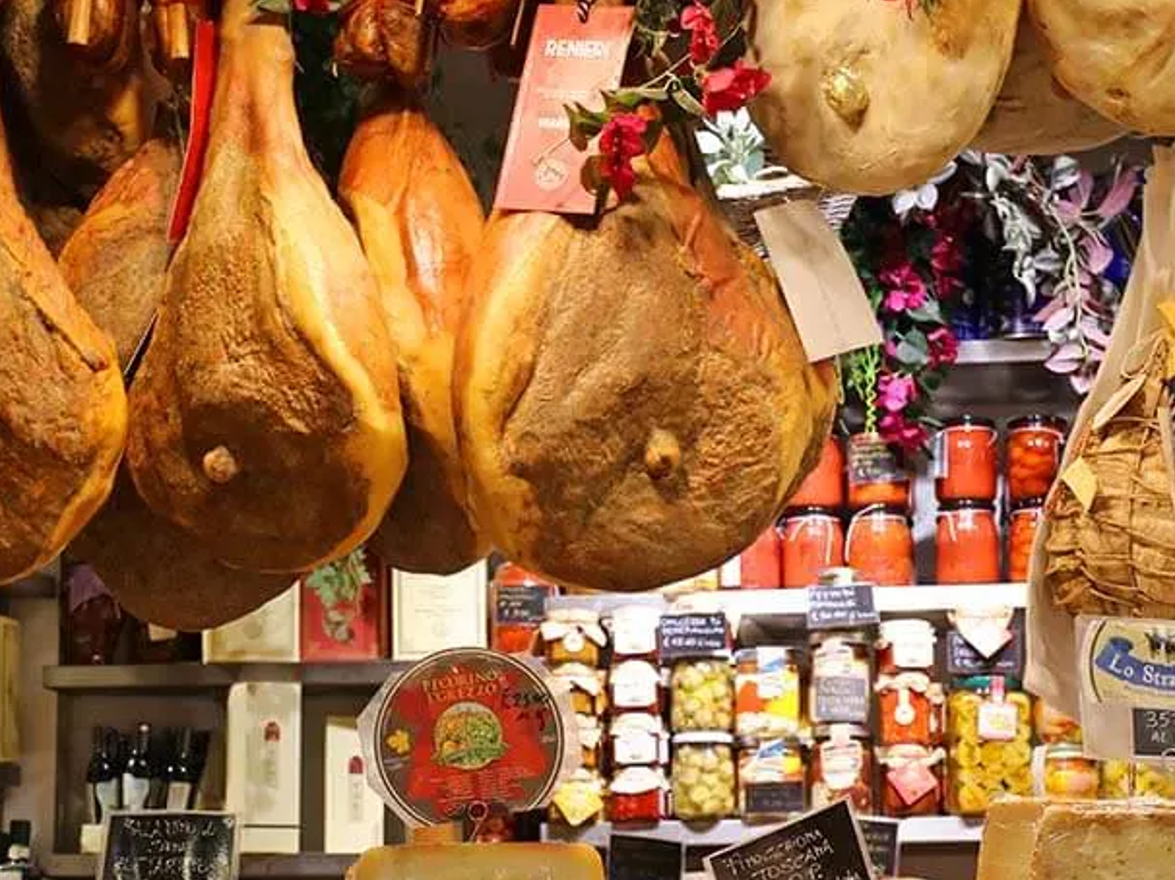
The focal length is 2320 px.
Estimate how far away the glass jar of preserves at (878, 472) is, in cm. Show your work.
Edge pixels: (862, 432), (862, 511)
Actual span ≈ 16.8 cm
Span in pixels = 511 - 432 = 79 px
Depth = focal length * actual span / span in pixels = 2320 * 16.8 / 79 = 493.4 cm
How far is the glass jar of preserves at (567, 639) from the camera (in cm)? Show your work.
Edge pixels: (536, 639), (607, 639)
Actual span ≈ 14.9 cm
Span in pixels = 607 - 536 = 71 px
Depth = focal length * actual span / span in pixels = 2320 * 14.9 / 71 = 486.9 cm
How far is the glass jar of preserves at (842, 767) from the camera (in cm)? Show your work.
Edge pixels: (856, 728), (857, 810)
Actual span ≈ 17.0 cm
Span in pixels = sqrt((857 - 856)^2 + (810 - 728)^2) = 82 px
Depth = focal length * actual span / span in pixels = 2320 * 17.0 / 82 = 481.0 cm
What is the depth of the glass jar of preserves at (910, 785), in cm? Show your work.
Edge pixels: (910, 743), (910, 817)
Actual span ≈ 15.2 cm
Span in pixels = 817 - 743 = 74 px
Depth = focal length * actual span / span in pixels = 2320 * 15.2 / 74 = 476.5 cm
